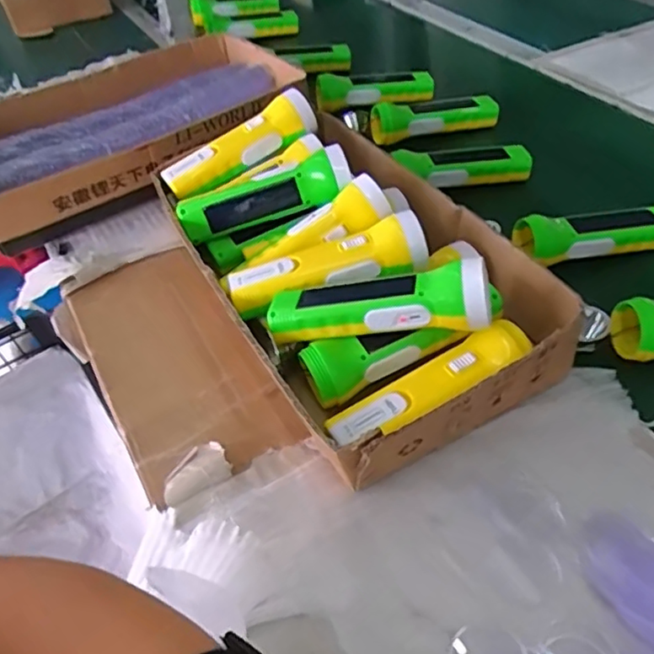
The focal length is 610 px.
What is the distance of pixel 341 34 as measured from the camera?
1560mm

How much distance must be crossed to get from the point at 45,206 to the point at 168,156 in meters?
0.141

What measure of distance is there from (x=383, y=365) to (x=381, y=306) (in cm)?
4.8

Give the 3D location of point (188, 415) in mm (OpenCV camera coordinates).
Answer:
(-113, 72, 496)

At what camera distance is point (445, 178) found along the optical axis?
675 millimetres

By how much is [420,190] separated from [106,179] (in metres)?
0.333

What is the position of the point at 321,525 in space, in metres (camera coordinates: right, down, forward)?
(-0.004, 0.137, 0.420)

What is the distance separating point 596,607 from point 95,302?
48.7 centimetres

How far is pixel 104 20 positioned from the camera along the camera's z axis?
3.741 feet

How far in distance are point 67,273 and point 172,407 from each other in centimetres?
21.4

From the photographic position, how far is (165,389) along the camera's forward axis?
1.713 feet

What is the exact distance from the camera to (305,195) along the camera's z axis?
1.898 ft

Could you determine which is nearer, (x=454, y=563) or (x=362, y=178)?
(x=454, y=563)

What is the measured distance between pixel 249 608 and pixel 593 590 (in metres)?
0.211

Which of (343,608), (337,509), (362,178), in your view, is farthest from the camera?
(362,178)

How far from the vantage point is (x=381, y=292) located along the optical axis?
1.501 feet

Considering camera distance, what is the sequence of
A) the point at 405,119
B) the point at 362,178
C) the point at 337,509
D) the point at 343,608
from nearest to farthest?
the point at 343,608 → the point at 337,509 → the point at 362,178 → the point at 405,119

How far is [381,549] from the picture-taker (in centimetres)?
40.6

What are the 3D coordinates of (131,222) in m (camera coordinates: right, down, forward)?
(-0.219, -0.116, 0.679)

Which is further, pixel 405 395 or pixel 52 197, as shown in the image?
pixel 52 197

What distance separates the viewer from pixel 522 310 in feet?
1.643

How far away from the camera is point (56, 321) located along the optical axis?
23.93 inches

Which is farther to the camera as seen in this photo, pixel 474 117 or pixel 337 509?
pixel 474 117
